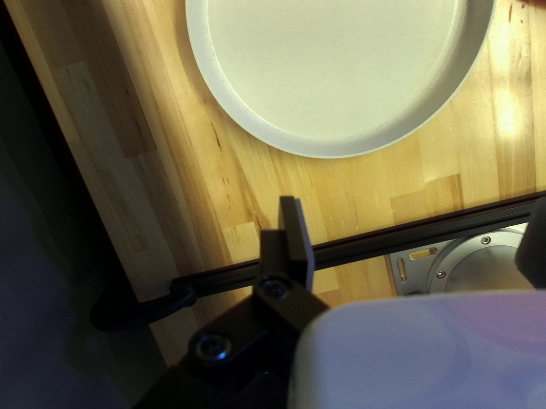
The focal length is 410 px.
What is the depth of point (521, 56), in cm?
35.5
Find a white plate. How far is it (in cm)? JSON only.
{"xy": [332, 73], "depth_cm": 36.2}
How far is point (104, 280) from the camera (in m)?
0.500
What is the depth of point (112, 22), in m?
0.356
